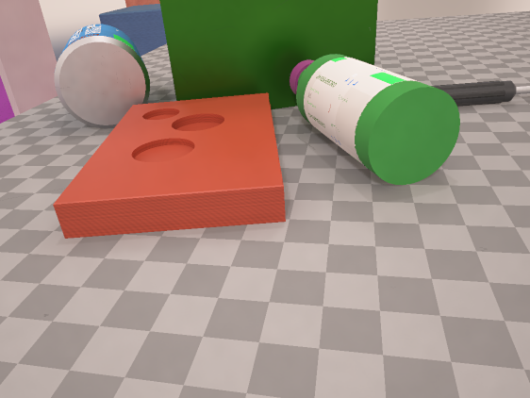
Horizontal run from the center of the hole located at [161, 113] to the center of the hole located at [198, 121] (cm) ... 4 centimeters
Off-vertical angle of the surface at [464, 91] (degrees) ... 37°
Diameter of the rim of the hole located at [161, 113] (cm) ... 3 centimeters
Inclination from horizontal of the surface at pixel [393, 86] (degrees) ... 15°
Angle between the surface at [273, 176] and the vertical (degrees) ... 90°
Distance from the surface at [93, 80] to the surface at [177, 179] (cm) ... 18 centimeters
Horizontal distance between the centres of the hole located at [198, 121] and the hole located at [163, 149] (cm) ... 5 centimeters
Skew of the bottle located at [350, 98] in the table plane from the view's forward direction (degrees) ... 14°
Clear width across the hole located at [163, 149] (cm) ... 4 centimeters
